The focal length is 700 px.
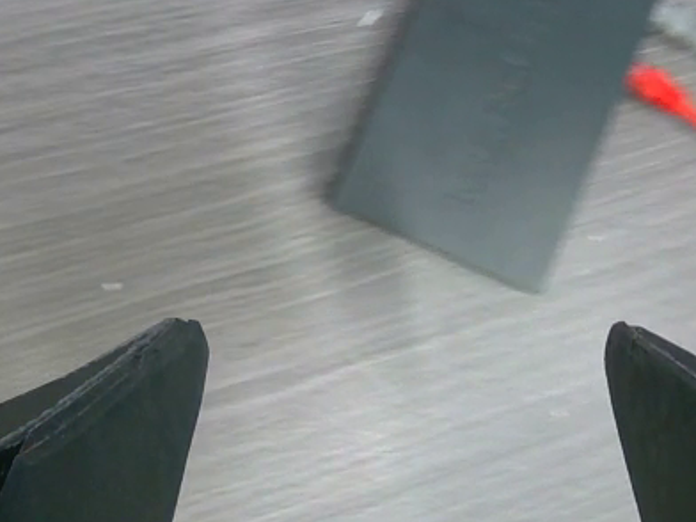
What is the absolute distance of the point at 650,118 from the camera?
32.5cm

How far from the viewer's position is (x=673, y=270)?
329 millimetres

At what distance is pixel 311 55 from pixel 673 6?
0.17m

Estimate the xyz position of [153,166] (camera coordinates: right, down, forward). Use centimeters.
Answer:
(-8.1, -4.0, 30.2)

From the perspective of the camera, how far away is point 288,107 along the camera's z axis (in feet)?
1.01

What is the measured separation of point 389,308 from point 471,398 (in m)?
0.06

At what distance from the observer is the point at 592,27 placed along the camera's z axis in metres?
0.29

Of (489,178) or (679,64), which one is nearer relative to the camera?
(489,178)

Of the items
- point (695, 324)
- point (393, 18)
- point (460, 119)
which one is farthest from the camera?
point (695, 324)

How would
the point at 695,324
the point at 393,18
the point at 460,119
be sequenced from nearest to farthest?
the point at 460,119 → the point at 393,18 → the point at 695,324

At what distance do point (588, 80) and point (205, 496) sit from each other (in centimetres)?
24.6

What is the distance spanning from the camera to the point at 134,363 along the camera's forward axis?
11.9cm

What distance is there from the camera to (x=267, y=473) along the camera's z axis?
0.31 meters

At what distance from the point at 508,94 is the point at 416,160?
0.163 feet

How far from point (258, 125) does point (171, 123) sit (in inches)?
1.42

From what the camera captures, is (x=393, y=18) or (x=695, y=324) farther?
(x=695, y=324)

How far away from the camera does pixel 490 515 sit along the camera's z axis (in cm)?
32.3

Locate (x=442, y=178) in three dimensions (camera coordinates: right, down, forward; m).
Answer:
(0.040, -0.035, 0.290)

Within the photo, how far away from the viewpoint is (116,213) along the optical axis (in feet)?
0.99

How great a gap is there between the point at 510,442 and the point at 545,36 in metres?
0.18

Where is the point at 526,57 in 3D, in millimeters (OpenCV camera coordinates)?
(77, -87, 292)

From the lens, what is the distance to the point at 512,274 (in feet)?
0.97
